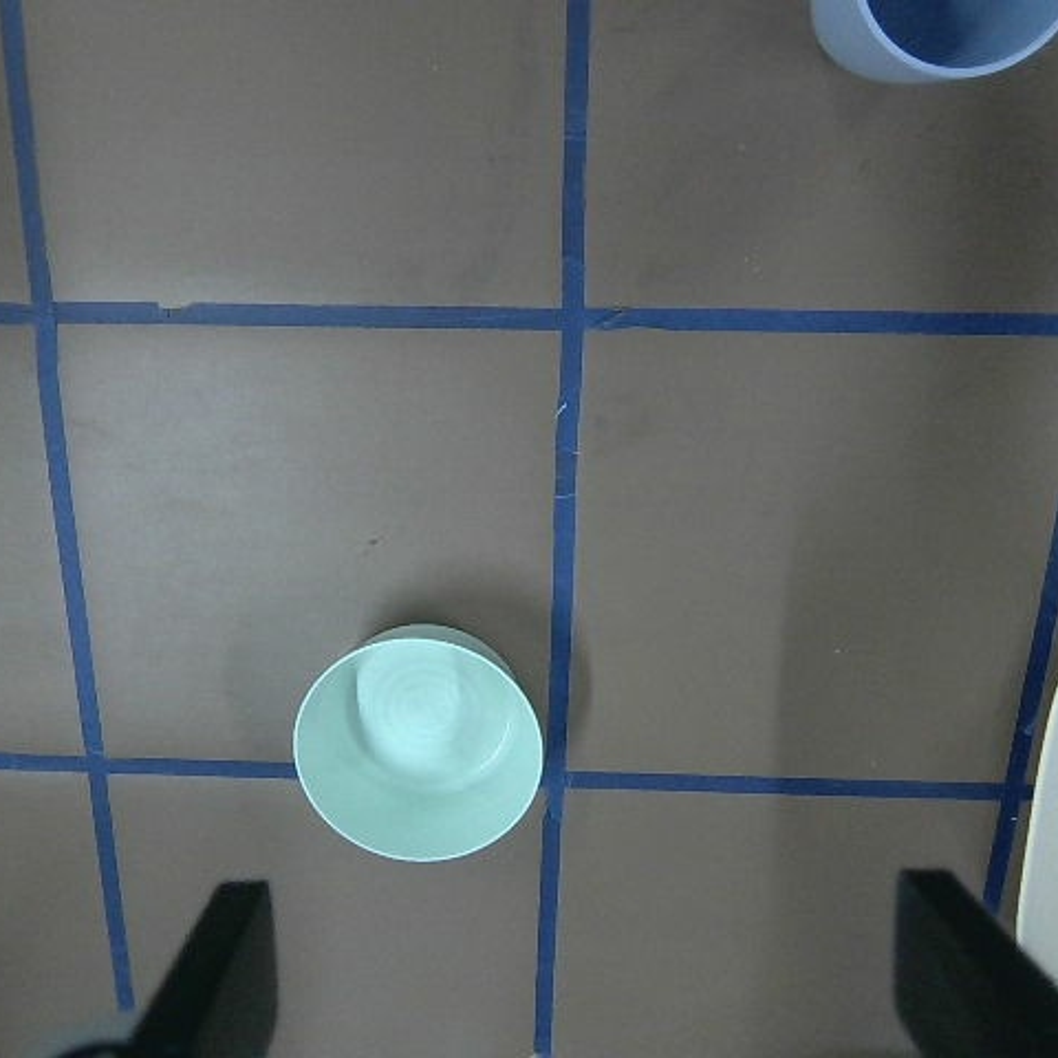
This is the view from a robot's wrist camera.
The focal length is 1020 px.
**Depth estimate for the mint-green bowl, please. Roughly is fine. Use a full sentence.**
The mint-green bowl is at a depth of 530mm.

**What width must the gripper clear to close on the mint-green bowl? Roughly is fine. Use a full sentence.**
The real-world width of the mint-green bowl is close to 115mm.

